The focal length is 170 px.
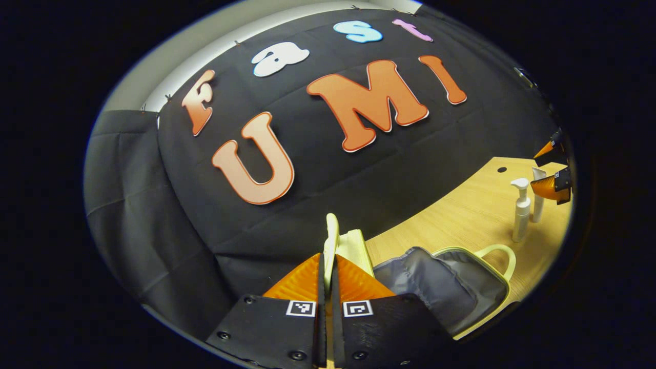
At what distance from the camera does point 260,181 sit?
23.47 inches

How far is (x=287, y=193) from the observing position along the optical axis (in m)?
0.617

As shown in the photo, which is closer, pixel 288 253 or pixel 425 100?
pixel 425 100

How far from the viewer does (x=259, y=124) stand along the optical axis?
1.730 ft

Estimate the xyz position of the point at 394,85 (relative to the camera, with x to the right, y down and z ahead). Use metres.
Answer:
(0.247, -0.427, 0.455)

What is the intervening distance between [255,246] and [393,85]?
0.940 meters

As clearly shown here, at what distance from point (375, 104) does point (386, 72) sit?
0.176 m

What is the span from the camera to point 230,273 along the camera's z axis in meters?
0.584

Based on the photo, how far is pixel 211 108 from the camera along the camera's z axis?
1.709 feet

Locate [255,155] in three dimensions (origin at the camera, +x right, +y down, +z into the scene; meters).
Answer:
(-0.269, -0.138, 0.569)

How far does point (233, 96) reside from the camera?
1.655 ft

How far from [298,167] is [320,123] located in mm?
193

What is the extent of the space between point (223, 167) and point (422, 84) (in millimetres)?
866

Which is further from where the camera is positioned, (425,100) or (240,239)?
(240,239)

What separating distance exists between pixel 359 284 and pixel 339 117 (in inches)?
21.44

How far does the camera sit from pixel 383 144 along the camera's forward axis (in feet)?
1.722

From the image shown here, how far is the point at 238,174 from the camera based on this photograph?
1.911 feet

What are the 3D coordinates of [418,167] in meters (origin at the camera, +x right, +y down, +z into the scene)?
(0.339, -0.083, 0.534)

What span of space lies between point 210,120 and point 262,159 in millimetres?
357

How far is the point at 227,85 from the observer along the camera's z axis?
49.2cm
